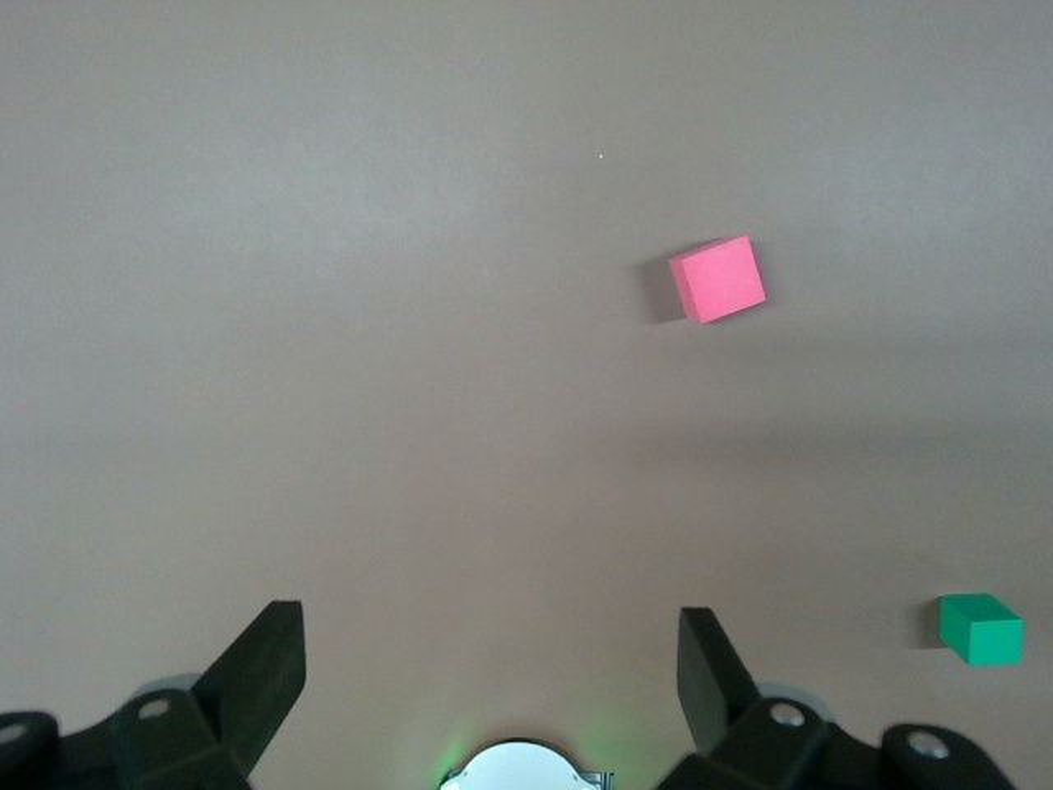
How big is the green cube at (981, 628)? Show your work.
Physical span ≈ 6.9 cm
Edges: (981, 594), (981, 664)
Span in pixels = 664 − 594 = 70 px
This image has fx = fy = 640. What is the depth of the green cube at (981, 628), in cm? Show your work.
Distance from the camera = focal length × physical span ÷ span in pixels = 640 × 6.9 ÷ 70 = 63.1 cm
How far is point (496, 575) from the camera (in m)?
0.684
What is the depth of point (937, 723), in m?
0.703
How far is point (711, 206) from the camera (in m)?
0.594
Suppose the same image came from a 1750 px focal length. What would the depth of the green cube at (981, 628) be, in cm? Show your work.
Distance from the camera = focal length × physical span ÷ span in pixels = 1750 × 6.9 ÷ 70 = 172.5 cm
